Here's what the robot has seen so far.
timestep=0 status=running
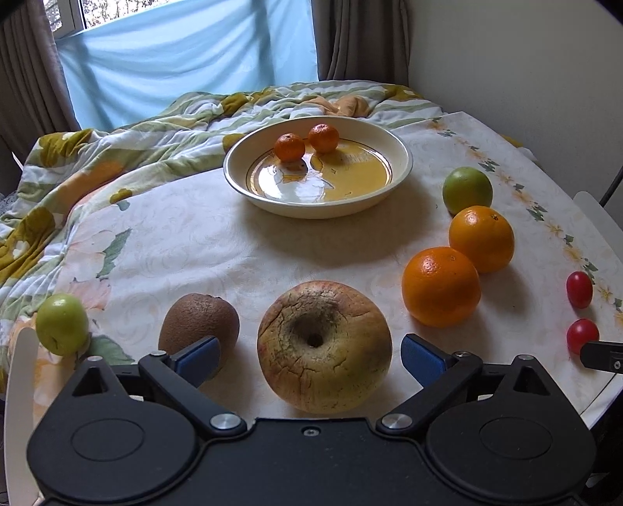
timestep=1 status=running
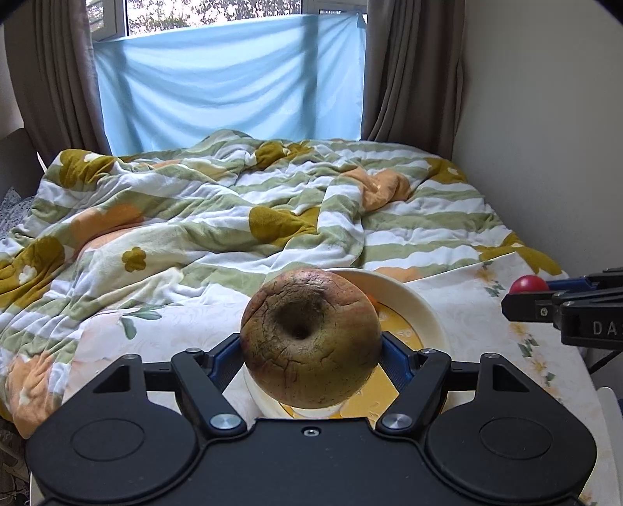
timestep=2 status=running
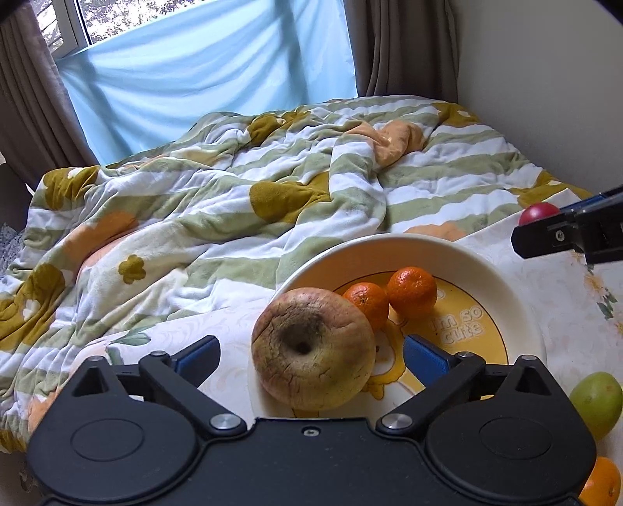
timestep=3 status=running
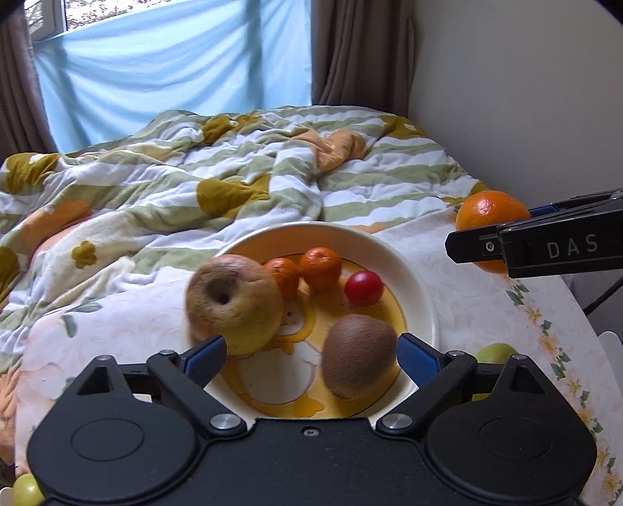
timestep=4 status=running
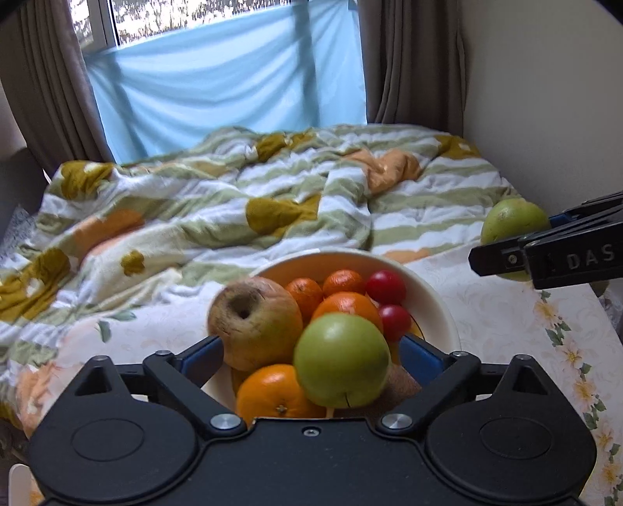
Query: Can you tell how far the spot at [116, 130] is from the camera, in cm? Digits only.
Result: 109.3
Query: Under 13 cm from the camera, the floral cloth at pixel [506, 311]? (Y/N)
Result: N
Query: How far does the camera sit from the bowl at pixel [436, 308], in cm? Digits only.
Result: 21.8
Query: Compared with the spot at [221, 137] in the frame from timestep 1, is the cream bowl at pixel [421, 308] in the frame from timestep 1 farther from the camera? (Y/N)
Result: N
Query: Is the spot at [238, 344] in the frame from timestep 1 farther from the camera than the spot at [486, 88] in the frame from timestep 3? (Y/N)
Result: N
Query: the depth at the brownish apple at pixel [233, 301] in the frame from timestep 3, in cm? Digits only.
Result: 18.2
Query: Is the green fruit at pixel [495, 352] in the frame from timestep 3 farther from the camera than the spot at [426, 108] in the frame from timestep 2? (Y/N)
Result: N
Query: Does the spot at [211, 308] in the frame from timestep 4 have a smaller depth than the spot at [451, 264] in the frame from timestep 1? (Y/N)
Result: Y
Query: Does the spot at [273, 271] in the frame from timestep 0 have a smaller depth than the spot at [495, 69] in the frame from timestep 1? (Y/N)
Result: Y
